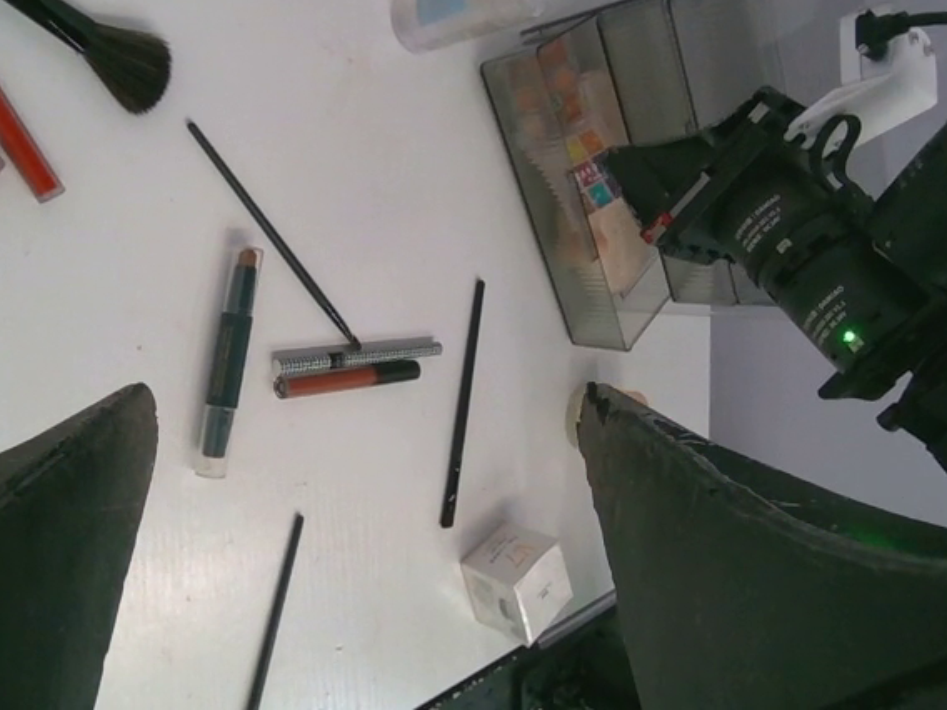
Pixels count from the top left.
Relative to the gripper, is the brush seen at (127, 52) on the right or the left in this photo? left
Say the robot moves its gripper 30 centimeters forward in the direction it's pointing. Would the fingertips end up past where they'd be level with the brush seen at (127, 52)? Yes or no? yes
